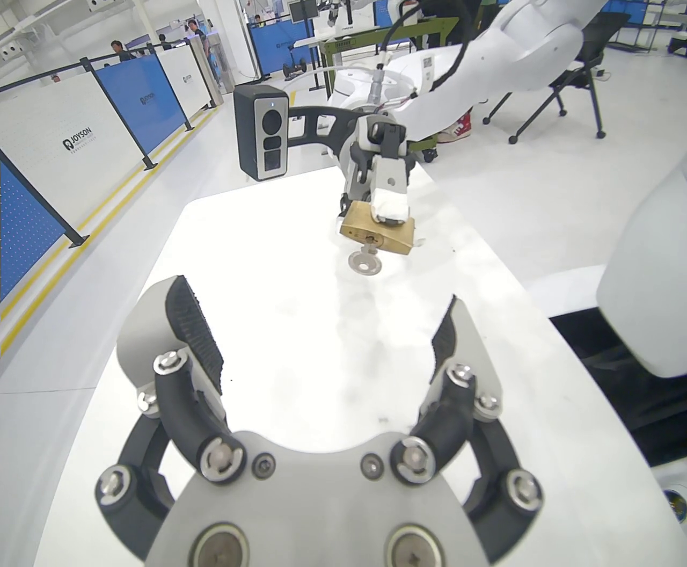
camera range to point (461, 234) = 0.407 meters
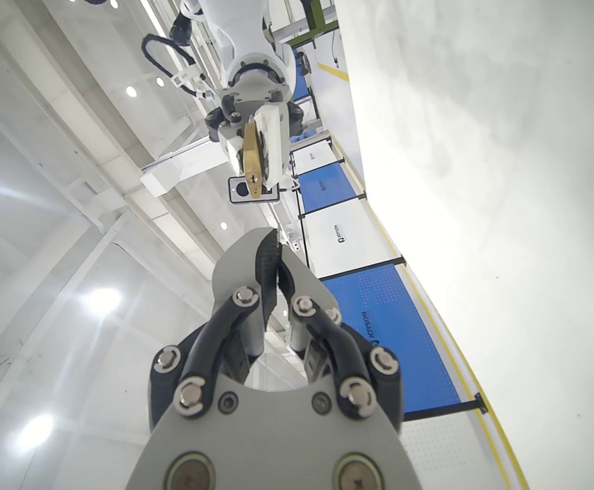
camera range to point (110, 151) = 2.842 meters
